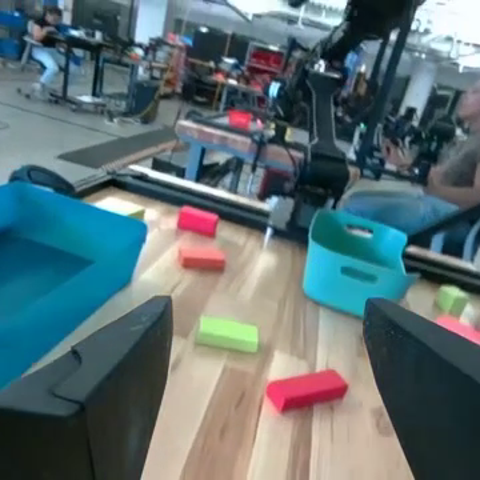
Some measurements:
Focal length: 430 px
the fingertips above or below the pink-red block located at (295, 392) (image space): above
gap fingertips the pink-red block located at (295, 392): 288mm
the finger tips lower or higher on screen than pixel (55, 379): higher
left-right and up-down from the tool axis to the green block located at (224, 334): 24mm left, 176mm down
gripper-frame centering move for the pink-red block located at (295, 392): 39mm right, 193mm down
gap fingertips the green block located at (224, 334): 329mm
